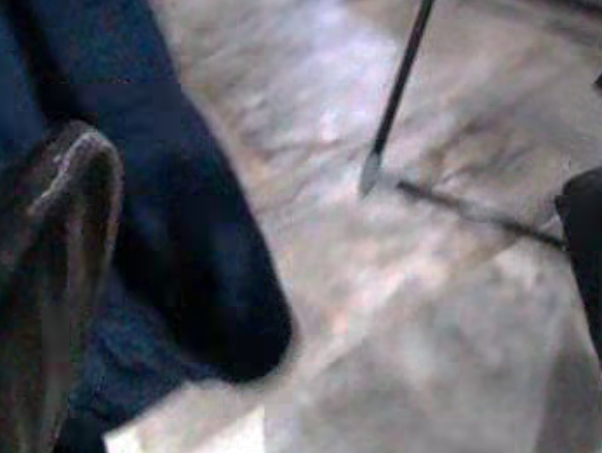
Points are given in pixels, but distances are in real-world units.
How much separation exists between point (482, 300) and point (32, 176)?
947 mm

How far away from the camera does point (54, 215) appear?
0.076 metres

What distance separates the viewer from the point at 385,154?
1.148 m

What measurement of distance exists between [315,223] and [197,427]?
13.45 inches

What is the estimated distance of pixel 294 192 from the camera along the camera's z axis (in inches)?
41.75

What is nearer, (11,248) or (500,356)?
(11,248)

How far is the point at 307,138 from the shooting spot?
1146mm

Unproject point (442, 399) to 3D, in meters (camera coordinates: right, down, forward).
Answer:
(0.170, 0.207, 0.876)

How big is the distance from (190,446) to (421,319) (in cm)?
33.7

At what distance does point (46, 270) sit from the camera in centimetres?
7.2

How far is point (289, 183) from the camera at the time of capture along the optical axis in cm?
107.3

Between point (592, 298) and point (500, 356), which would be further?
point (500, 356)

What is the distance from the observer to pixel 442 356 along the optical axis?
91.4cm

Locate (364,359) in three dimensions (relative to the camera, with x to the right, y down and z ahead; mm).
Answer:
(78, 163, 894)

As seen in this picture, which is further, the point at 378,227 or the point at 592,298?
the point at 378,227

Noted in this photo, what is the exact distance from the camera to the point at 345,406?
851 millimetres

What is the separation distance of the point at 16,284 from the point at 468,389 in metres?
0.876

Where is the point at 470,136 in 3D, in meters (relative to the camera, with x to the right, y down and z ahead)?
(0.291, -0.154, 1.209)

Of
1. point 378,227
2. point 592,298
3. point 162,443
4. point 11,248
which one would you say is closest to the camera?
point 11,248

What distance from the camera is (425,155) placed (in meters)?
1.162

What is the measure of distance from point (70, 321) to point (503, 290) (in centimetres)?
96.6

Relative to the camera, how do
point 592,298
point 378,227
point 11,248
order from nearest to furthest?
point 11,248, point 592,298, point 378,227

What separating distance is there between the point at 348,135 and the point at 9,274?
1118 millimetres
